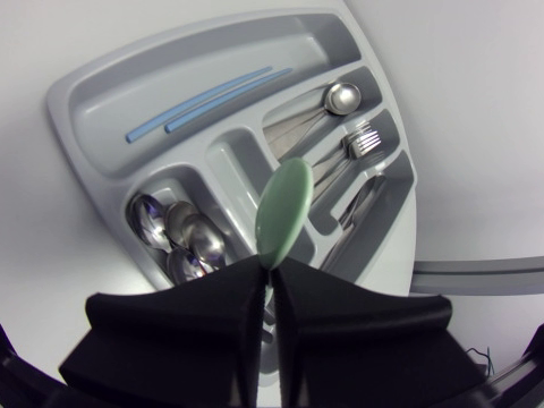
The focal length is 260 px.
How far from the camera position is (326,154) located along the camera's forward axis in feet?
0.955

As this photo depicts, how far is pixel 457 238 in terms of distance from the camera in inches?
23.92

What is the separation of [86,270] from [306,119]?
0.864 feet

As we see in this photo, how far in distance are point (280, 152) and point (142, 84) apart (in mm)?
147

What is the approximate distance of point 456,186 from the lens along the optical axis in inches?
21.10

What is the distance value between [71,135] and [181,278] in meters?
0.121

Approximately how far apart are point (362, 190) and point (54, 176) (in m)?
0.332

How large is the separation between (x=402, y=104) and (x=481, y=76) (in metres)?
0.211

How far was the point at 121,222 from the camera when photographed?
13.5 cm

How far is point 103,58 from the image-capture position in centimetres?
12.2

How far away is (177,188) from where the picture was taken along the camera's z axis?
18.2 cm

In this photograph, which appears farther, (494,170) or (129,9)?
(494,170)

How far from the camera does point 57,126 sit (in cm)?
11.0

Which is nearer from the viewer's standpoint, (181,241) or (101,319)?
(101,319)

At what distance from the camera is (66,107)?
0.370 feet

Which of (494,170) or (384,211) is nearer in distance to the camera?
(384,211)

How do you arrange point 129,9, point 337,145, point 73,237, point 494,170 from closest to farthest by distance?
point 73,237 → point 129,9 → point 337,145 → point 494,170

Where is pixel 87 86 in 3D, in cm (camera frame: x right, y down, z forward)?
(-12.4, -7.7, 12.7)

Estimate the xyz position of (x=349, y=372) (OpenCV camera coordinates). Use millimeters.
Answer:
(12, 26, 33)

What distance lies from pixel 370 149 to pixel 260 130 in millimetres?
205

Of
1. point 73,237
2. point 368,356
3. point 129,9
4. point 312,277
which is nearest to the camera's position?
point 368,356

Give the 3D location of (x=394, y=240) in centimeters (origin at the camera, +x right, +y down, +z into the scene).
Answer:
(21.3, 6.6, 40.9)

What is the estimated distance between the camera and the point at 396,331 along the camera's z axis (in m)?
0.037
